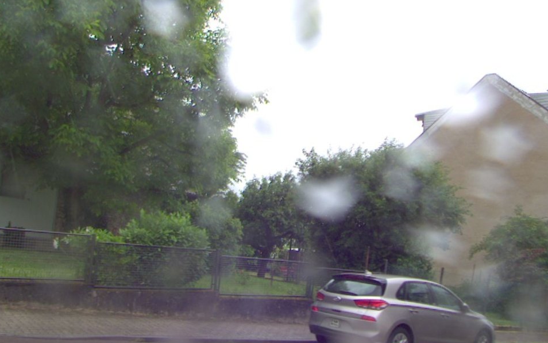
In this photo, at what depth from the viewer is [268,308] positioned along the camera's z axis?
12.3 meters

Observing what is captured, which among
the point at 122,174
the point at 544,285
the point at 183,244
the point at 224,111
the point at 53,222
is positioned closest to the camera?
the point at 183,244

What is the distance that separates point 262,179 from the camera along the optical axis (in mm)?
34550

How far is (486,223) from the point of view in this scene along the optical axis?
25399mm

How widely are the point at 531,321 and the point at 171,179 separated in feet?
48.4

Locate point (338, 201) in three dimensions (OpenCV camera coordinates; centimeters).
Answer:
(209, 94, 1856)

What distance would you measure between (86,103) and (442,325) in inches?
530

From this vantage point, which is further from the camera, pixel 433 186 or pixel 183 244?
pixel 433 186

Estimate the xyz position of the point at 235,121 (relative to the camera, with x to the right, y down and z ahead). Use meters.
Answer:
(-1.29, -1.56, 19.23)

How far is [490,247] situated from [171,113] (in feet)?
42.7

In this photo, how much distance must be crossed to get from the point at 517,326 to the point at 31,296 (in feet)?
53.7

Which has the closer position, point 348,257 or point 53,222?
point 348,257

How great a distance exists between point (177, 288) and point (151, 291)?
25.2 inches

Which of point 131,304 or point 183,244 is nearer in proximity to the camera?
point 131,304

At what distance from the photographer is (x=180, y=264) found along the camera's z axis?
36.4ft

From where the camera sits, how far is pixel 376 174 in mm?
18164

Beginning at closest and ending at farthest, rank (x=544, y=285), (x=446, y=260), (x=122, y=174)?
(x=122, y=174), (x=544, y=285), (x=446, y=260)

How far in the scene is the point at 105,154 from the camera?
1528cm

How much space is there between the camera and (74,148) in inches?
581

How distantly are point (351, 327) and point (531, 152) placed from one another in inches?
720

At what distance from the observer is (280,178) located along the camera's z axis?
112ft

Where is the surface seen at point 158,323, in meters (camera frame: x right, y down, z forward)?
(-2.00, 2.52, 9.57)

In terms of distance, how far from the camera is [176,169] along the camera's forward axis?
21.7m
